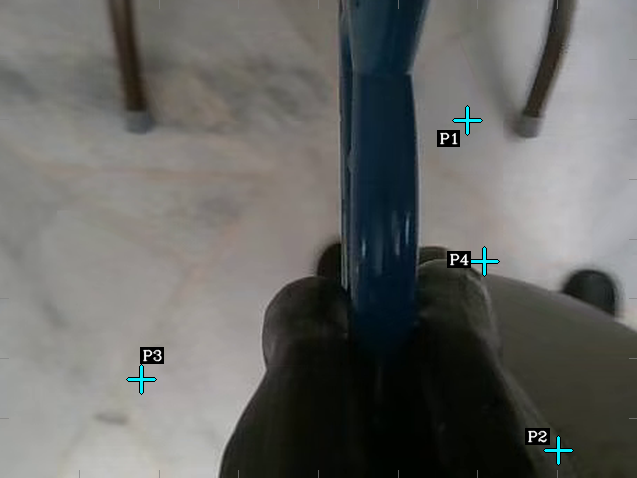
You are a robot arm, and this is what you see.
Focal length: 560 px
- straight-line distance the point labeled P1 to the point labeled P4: 14 centimetres
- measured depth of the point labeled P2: 6 centimetres
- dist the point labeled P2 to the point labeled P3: 57 centimetres
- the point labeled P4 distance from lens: 58 centimetres
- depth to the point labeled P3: 58 centimetres
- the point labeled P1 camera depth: 57 centimetres
